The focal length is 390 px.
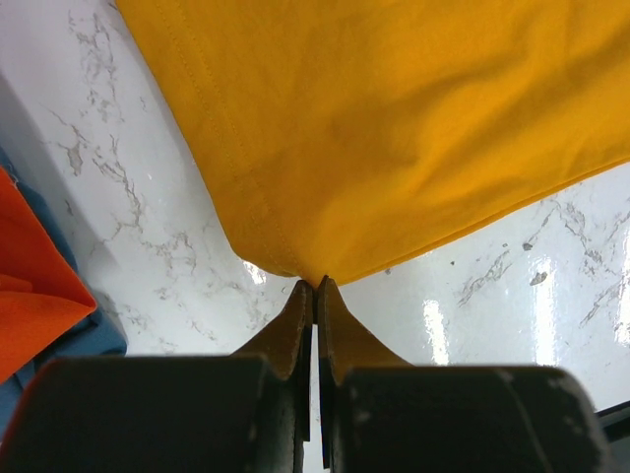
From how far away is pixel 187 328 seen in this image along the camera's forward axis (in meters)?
0.195

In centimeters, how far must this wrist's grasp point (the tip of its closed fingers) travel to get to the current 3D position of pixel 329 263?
3.0

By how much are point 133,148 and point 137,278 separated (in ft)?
0.199

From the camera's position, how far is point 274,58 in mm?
150

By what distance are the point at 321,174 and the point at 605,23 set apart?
0.464ft

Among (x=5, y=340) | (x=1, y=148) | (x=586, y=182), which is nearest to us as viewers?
(x=5, y=340)

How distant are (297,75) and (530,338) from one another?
0.210 meters

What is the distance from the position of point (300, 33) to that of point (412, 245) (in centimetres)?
10.8

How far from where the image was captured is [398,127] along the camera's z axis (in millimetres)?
165

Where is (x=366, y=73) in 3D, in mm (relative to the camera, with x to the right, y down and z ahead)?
(19, -67, 157)

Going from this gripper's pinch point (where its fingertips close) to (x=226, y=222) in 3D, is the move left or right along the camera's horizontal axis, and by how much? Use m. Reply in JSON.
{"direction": "left", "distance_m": 0.040}

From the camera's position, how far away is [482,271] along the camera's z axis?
0.213m

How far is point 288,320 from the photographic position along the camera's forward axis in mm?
100

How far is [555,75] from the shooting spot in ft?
0.567

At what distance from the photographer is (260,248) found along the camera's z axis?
17.3 cm

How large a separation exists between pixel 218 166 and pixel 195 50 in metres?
0.044

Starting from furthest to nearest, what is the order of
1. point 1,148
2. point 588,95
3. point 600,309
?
point 600,309, point 588,95, point 1,148

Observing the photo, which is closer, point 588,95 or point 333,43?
point 333,43

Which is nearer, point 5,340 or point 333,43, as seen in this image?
point 5,340

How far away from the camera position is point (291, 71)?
153 millimetres

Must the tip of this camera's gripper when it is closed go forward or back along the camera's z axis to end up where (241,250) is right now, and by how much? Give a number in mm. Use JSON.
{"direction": "forward", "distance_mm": 25}

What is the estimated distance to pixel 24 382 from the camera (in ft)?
0.494

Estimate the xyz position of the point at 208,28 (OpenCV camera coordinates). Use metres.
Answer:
(-0.042, -0.078, 0.142)

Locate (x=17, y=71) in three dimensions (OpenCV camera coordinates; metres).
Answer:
(-0.111, -0.061, 0.140)

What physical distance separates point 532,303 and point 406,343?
0.080 m

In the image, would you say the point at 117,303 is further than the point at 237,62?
Yes

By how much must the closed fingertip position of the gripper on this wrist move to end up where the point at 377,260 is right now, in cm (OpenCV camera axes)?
(3.0, -0.8, 4.1)
